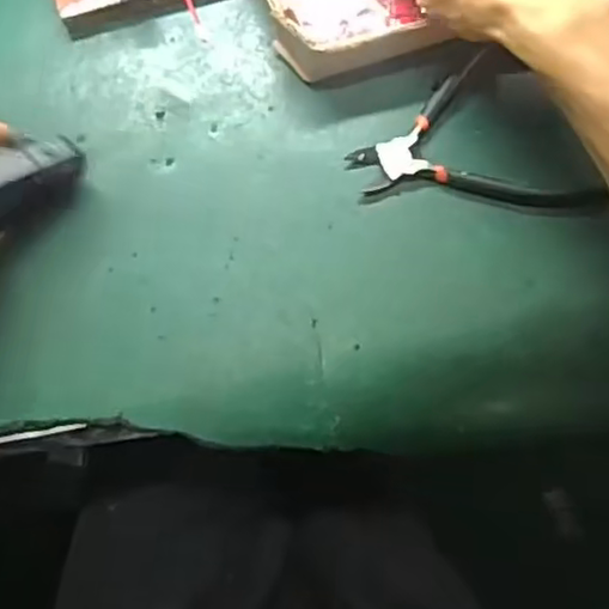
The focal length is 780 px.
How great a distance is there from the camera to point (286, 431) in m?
0.43

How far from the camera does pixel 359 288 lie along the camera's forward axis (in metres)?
0.44

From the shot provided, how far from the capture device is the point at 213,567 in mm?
491

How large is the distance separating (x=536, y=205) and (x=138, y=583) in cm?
32.1

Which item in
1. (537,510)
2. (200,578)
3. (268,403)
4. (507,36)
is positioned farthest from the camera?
(537,510)

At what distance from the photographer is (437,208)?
444 mm

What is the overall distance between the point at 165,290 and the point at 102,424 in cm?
7.5

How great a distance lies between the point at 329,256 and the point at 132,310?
0.368 feet

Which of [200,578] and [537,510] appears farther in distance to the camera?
[537,510]

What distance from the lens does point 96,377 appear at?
0.44m

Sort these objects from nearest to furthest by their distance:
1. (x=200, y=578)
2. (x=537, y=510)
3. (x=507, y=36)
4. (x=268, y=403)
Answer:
(x=507, y=36) < (x=268, y=403) < (x=200, y=578) < (x=537, y=510)

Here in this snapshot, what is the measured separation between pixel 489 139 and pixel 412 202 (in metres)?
0.06

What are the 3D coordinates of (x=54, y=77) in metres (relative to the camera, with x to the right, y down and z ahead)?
(-0.156, -0.143, 0.479)

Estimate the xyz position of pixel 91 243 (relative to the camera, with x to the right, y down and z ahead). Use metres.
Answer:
(-0.120, -0.037, 0.454)

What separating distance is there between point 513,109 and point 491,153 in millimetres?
33

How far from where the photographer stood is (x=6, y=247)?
17.67 inches

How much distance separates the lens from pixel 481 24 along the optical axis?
377 mm

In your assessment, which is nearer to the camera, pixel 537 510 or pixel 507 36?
pixel 507 36

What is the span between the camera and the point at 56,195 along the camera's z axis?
45.4 cm

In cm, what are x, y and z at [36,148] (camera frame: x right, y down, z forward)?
(-14.1, -8.4, 41.4)

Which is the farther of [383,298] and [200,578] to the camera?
[200,578]

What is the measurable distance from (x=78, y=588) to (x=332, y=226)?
0.27m

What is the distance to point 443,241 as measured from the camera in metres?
0.44
